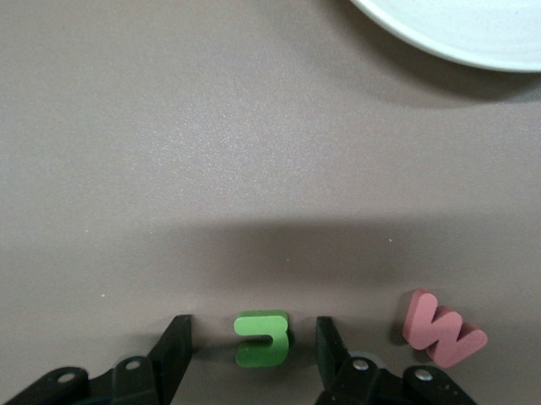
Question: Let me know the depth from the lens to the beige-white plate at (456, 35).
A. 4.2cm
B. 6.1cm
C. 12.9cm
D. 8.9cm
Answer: C. 12.9cm

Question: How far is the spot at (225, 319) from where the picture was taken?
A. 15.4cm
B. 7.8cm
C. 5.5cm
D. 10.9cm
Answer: A. 15.4cm

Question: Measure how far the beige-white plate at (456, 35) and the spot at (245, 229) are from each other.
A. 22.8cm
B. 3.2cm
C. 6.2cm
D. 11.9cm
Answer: D. 11.9cm

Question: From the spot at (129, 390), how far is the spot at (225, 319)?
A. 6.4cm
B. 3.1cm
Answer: A. 6.4cm

